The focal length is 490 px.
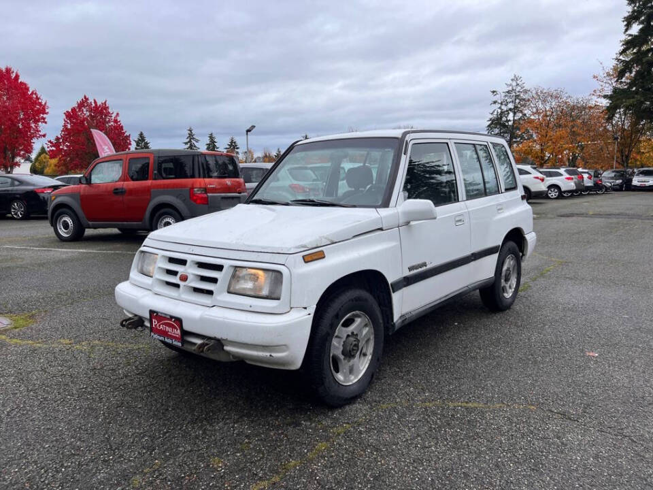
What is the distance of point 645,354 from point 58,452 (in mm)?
4334

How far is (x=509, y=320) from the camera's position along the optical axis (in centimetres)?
497

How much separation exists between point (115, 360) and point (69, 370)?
0.33m

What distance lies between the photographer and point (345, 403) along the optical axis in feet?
10.3

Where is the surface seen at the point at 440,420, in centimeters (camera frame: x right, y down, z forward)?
(70, 108, 300)

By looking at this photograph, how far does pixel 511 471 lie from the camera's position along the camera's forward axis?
8.20ft

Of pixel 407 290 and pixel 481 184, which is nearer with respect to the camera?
pixel 407 290

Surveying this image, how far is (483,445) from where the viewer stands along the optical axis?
2.73 metres

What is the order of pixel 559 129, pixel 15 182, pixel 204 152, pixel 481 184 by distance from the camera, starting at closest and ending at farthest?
pixel 481 184 → pixel 204 152 → pixel 15 182 → pixel 559 129

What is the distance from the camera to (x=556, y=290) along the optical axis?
20.2 ft

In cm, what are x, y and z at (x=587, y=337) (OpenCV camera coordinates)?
(238, 84, 445)

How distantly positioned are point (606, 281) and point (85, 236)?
11.0 m

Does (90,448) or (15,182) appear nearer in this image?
(90,448)

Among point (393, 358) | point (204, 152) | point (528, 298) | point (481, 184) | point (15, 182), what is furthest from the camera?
point (15, 182)

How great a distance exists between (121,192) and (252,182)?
4.00 metres

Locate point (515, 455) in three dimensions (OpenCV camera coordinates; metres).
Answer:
(1.03, 1.14, 2.64)

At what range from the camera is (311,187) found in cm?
395

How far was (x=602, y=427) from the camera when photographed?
2914 mm

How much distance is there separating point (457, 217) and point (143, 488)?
9.94 feet

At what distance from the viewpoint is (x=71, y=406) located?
3.19 m

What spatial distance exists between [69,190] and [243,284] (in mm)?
9502

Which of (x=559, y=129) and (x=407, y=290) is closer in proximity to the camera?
(x=407, y=290)

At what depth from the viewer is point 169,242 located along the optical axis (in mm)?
3270
